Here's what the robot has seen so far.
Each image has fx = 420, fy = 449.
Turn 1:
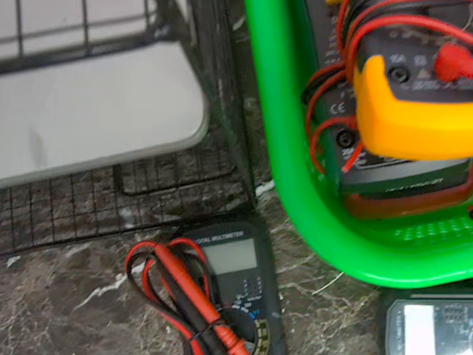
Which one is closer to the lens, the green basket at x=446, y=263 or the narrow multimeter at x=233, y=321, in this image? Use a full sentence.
Out of the green basket at x=446, y=263 and the narrow multimeter at x=233, y=321, closest to the camera is the green basket.

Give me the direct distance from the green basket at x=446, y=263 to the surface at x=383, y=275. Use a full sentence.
The 3D distance between the green basket at x=446, y=263 and the surface at x=383, y=275 comes to 0.031 meters.

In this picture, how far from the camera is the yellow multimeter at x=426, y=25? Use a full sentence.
The yellow multimeter at x=426, y=25 has a depth from the camera of 0.163 meters.

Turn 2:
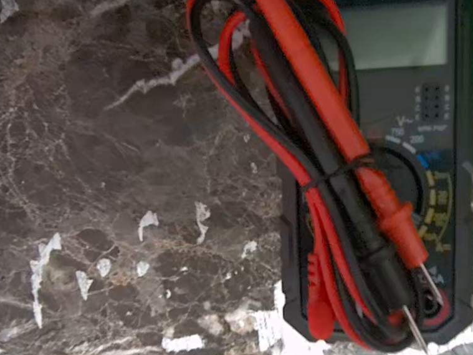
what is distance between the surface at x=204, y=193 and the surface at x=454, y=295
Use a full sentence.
The Euclidean distance from the surface at x=204, y=193 to the surface at x=454, y=295 measures 0.104 meters.

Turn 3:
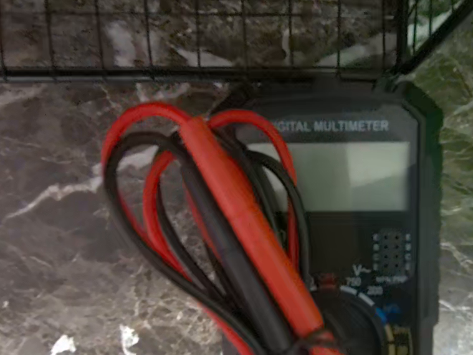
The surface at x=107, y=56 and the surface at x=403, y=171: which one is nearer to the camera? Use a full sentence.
Checking the surface at x=107, y=56 against the surface at x=403, y=171, the one with less depth is the surface at x=403, y=171.

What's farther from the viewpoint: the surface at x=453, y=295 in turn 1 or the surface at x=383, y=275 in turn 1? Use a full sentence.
Between the surface at x=453, y=295 in turn 1 and the surface at x=383, y=275 in turn 1, the one lying at greater depth is the surface at x=453, y=295 in turn 1.

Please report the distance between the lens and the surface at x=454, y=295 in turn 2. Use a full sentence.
Judging by eye, the surface at x=454, y=295 in turn 2 is 0.123 meters from the camera.

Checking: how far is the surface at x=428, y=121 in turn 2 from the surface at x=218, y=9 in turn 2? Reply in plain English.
Straight-line distance, the surface at x=428, y=121 in turn 2 to the surface at x=218, y=9 in turn 2: 0.094 meters.

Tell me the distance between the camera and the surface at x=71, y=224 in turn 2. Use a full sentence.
Judging by eye, the surface at x=71, y=224 in turn 2 is 0.199 meters from the camera.

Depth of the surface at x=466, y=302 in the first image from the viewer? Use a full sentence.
Seen from the camera, the surface at x=466, y=302 in the first image lies at a depth of 0.221 meters.

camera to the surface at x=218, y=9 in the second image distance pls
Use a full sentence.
In camera coordinates, the surface at x=218, y=9 in the second image has a depth of 0.175 meters.

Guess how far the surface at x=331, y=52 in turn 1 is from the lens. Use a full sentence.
From the lens, the surface at x=331, y=52 in turn 1 is about 0.235 meters away.

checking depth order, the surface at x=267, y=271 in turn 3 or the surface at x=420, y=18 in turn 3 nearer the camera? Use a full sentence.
Between the surface at x=267, y=271 in turn 3 and the surface at x=420, y=18 in turn 3, the one more in the foreground is the surface at x=267, y=271 in turn 3.

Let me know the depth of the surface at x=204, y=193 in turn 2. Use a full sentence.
The surface at x=204, y=193 in turn 2 sits 0.180 meters from the camera.

